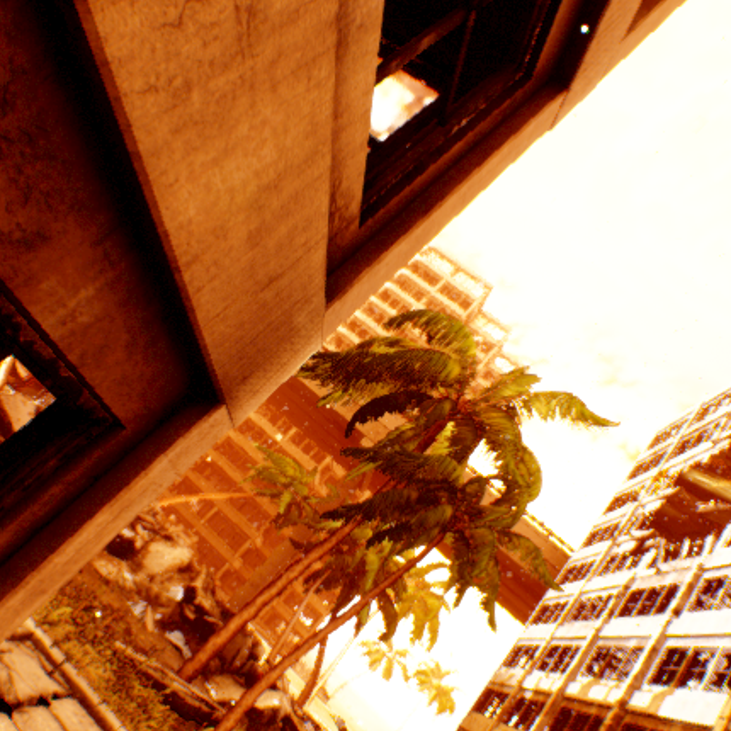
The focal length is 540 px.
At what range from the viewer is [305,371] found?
15747 mm

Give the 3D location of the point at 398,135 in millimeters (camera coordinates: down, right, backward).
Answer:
(-1407, 191, -3420)

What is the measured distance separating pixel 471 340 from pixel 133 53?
1328cm

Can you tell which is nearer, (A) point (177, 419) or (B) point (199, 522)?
(A) point (177, 419)

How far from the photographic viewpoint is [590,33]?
335 cm

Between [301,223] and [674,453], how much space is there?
37.3 metres

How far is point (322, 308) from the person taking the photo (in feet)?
8.68

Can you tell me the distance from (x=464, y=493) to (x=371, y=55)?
11.1 meters

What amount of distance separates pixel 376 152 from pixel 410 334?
6309 centimetres

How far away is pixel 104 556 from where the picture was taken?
17147mm

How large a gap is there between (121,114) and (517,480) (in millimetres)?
11838

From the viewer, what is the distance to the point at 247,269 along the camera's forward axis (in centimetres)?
187

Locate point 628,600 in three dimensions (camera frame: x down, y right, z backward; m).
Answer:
(10.53, 11.63, -24.45)

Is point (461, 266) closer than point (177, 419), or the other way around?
point (177, 419)

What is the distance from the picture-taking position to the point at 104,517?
2196mm

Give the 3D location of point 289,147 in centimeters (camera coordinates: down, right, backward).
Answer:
(-65, -23, -164)

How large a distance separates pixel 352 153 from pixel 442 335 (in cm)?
1148

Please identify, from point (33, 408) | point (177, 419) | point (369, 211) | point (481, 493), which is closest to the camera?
point (177, 419)

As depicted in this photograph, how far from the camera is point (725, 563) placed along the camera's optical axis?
19.6 metres

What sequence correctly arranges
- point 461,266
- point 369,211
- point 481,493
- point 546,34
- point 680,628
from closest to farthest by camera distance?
point 369,211 < point 546,34 < point 481,493 < point 680,628 < point 461,266

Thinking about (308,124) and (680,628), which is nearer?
(308,124)

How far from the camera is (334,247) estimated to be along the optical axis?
2.64 meters

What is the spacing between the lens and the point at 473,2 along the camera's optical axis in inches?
95.6
